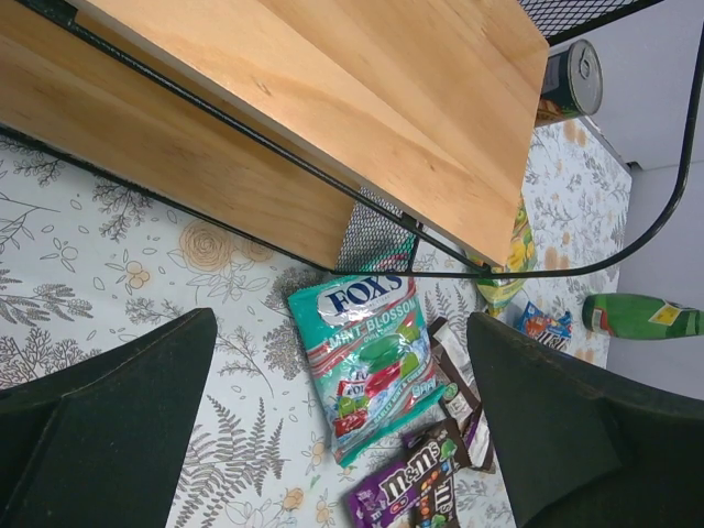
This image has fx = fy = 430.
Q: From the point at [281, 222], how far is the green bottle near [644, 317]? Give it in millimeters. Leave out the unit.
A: 560
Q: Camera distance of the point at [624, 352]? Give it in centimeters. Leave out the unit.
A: 76.5
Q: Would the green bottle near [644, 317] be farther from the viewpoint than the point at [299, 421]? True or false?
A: true
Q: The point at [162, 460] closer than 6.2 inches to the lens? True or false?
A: true
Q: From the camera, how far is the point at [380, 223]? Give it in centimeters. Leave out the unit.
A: 40.9
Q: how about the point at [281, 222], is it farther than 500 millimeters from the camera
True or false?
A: false
